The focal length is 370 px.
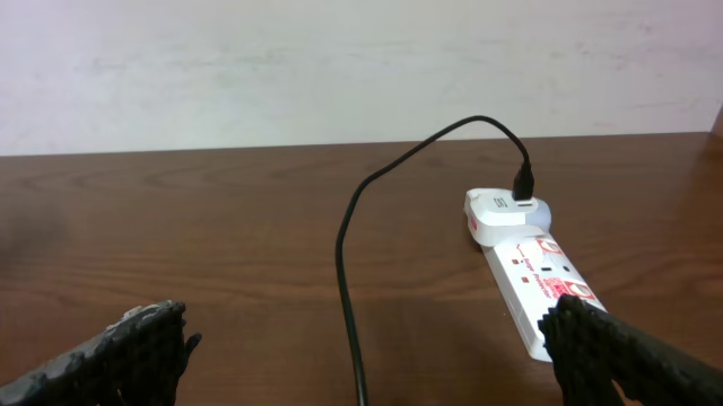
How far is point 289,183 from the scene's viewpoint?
20.07 inches

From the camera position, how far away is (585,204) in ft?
1.39

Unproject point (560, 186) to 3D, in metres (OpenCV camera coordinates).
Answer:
(0.254, -0.018, 0.458)

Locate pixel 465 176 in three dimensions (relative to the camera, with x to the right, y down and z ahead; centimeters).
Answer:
(14.5, -3.3, 49.2)

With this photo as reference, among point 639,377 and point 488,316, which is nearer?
point 639,377

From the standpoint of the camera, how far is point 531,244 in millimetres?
324

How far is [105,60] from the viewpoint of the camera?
21.77 inches

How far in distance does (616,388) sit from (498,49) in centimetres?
55.1

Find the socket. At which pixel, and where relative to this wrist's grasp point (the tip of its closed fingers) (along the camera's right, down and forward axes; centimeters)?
[531,271], offset (14.3, 2.3, 20.6)

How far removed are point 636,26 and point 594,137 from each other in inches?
6.37

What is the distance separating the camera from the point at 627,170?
0.48m

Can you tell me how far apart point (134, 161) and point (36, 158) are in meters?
0.18

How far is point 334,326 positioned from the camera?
0.30m

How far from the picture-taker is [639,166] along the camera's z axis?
49.3cm

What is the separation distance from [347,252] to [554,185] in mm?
281

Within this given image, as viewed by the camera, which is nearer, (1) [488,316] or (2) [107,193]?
(1) [488,316]

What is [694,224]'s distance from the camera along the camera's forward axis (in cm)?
38.1

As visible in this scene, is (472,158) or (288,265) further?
(472,158)

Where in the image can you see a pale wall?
[340, 68]
